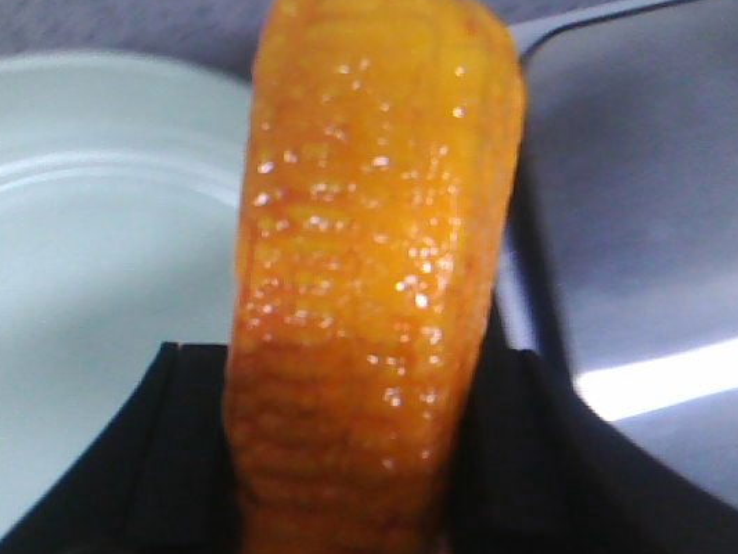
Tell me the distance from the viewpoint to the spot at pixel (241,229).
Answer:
91 millimeters.
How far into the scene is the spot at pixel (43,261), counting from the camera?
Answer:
174 millimeters.
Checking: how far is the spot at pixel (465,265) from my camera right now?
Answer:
91 millimeters.
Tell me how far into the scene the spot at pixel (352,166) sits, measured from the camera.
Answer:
85 millimeters.
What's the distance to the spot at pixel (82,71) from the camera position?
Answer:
158 millimeters.
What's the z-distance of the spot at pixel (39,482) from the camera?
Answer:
172 millimeters.
